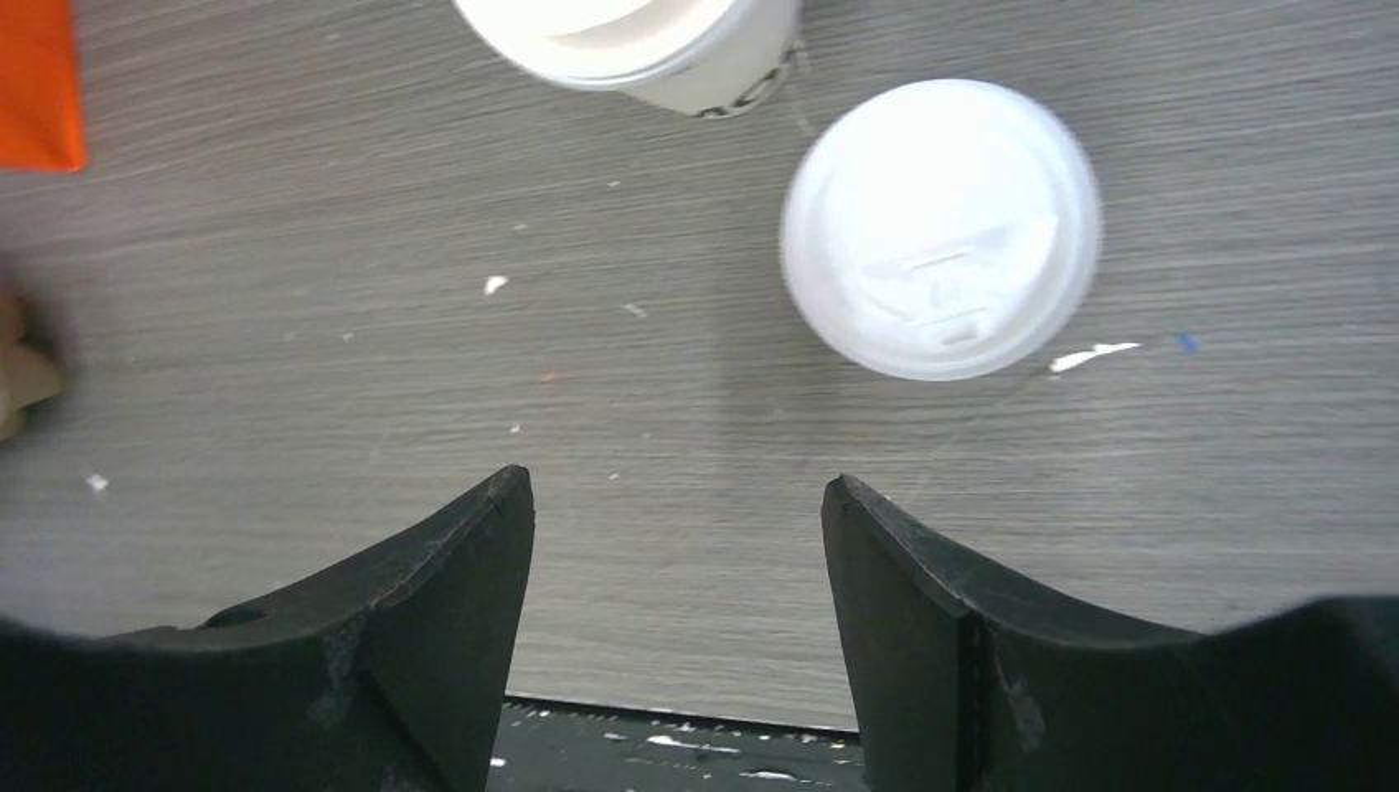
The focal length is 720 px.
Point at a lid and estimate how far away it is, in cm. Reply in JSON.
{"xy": [939, 218], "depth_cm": 22.5}
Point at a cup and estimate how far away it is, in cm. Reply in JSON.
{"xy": [697, 56], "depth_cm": 16.7}
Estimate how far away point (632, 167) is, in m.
0.28
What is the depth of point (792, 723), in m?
0.30
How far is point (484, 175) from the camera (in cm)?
30.0
